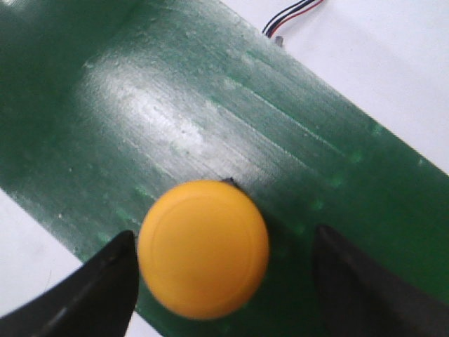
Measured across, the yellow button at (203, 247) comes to 4 cm.
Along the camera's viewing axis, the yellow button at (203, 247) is 10 cm out.
